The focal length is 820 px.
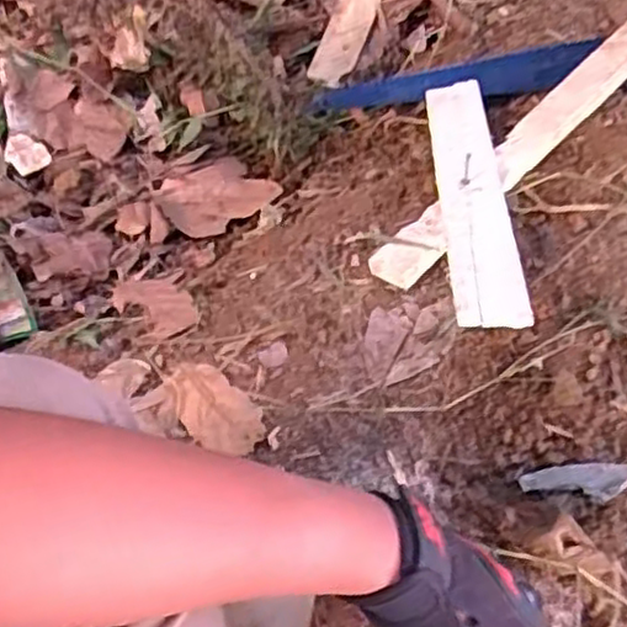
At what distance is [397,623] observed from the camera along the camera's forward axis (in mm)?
397

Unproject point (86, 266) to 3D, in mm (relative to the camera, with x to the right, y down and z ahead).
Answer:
(-238, -49, 852)

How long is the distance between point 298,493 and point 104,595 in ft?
0.324

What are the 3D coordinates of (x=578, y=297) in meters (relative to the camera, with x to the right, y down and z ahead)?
(0.218, -0.013, 0.693)

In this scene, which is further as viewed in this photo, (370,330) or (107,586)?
(370,330)

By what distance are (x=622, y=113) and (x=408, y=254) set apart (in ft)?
0.951

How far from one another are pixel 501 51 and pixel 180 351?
1.717ft

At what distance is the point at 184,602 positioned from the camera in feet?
1.174

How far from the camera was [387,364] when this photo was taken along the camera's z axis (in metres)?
0.655

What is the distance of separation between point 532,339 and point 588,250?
0.097 meters

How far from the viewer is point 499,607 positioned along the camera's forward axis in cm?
40.8

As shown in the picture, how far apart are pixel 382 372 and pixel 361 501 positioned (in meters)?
0.260

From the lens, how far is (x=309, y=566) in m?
0.377

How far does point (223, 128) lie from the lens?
3.352ft

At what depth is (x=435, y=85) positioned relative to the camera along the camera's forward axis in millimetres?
885

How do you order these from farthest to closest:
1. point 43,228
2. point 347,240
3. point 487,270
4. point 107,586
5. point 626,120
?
point 43,228
point 626,120
point 347,240
point 487,270
point 107,586

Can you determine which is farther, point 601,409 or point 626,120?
point 626,120

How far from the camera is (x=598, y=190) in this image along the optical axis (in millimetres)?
746

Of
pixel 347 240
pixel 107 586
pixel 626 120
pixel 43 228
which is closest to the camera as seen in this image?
pixel 107 586

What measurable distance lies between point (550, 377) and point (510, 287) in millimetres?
78

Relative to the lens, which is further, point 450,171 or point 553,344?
point 450,171

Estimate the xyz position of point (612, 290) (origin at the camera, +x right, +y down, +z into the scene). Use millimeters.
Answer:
(247, -19, 698)

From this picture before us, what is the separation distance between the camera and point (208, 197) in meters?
0.927
